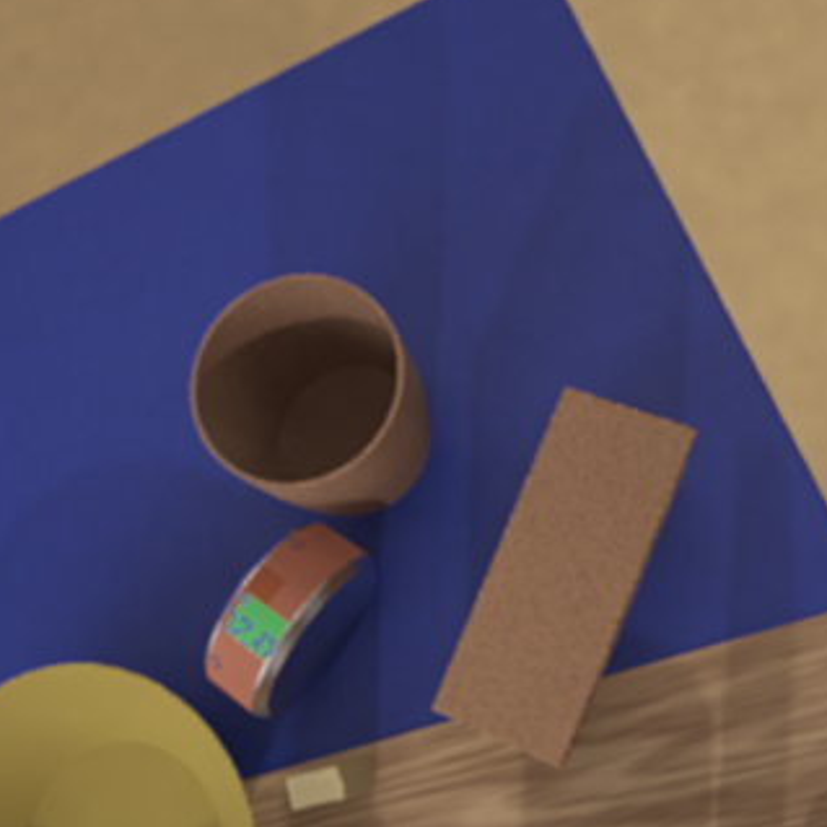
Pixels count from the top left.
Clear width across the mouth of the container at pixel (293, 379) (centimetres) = 8.6 centimeters
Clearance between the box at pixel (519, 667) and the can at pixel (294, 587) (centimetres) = 5.4 centimeters
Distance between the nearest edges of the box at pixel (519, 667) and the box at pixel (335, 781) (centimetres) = 4.9 centimeters
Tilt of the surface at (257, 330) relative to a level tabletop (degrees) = 89°
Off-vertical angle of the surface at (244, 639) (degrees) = 71°
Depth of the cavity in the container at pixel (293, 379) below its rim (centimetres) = 9.5 centimeters
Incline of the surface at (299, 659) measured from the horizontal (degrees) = 89°
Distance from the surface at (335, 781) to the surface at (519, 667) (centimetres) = 9.4 centimeters
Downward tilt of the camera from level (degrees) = 71°
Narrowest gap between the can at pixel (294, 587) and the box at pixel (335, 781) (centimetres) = 2.7 centimeters
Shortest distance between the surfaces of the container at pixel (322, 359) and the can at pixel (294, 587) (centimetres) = 0.7 centimeters
